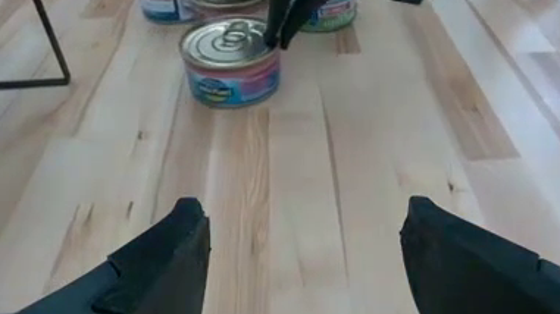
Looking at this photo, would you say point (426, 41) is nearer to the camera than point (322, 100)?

no

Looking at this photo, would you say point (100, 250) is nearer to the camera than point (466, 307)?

no

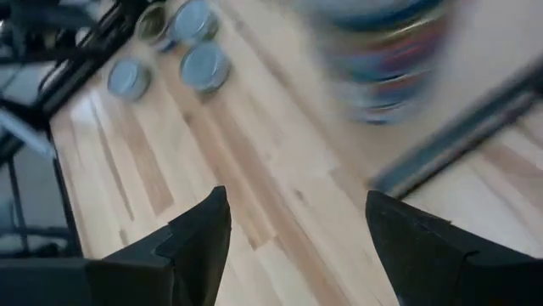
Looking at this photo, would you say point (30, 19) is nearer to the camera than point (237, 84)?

yes

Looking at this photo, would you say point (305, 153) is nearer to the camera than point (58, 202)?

yes

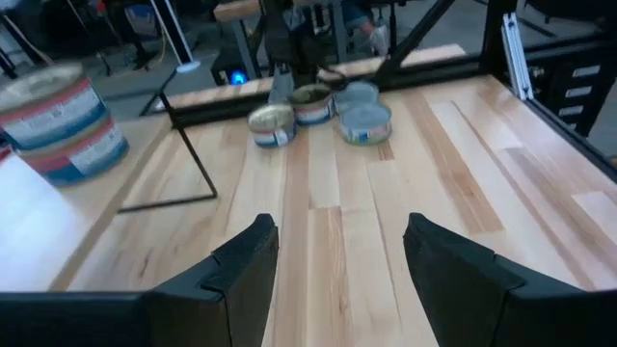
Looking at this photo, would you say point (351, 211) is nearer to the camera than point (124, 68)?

yes

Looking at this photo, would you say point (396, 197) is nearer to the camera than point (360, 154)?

yes

